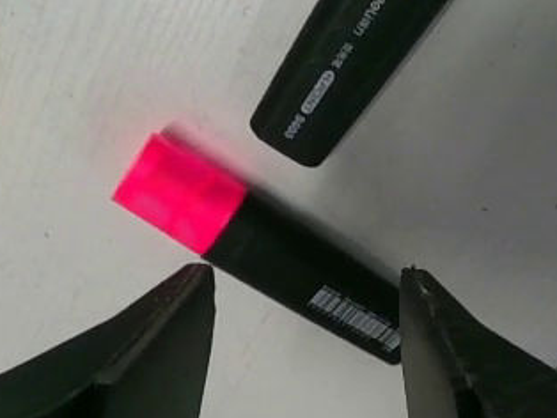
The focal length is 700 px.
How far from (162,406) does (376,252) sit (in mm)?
120

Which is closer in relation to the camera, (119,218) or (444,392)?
(444,392)

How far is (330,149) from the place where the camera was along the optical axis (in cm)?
19.6

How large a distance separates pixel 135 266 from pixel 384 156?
0.094 m

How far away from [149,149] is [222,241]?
0.034 metres

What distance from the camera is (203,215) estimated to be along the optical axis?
20.5 cm

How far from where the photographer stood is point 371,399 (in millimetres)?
249

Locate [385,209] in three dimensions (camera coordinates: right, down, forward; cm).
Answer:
(3.3, 0.0, 21.1)

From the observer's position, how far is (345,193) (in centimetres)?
21.1

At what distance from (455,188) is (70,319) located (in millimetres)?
145

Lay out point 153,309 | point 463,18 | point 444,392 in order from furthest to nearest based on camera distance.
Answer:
point 463,18 → point 153,309 → point 444,392

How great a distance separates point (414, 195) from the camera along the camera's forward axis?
20.7cm

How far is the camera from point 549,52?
0.179 metres

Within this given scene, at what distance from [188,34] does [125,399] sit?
12.8 centimetres

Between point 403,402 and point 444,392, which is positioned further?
point 403,402

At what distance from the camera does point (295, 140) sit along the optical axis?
192 millimetres

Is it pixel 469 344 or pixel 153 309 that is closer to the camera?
pixel 469 344

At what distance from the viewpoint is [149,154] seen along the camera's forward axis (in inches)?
8.02

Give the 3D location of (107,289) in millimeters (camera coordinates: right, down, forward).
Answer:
(-59, 28, 246)

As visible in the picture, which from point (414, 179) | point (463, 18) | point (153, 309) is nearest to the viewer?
point (153, 309)

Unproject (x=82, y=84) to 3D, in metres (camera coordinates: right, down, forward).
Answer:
(-0.058, -0.037, 0.210)

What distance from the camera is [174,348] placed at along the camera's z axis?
119mm

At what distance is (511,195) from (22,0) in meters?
0.151
